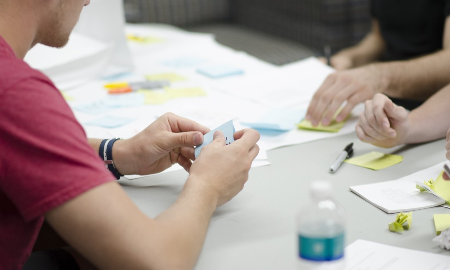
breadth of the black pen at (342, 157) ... 0.01 m
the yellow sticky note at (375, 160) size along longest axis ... 0.09 m
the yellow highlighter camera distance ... 1.48 m
